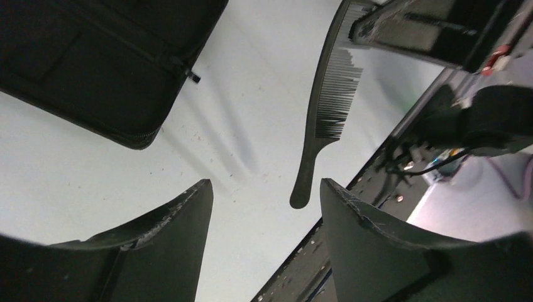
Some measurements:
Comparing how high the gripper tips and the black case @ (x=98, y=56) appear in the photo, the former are lower.
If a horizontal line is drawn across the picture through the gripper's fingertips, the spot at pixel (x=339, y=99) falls above it.
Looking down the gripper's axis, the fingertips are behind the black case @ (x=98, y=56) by 15 cm.
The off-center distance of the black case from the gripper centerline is 16 cm to the left.
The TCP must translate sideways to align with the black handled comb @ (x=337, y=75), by 6 cm to the right.
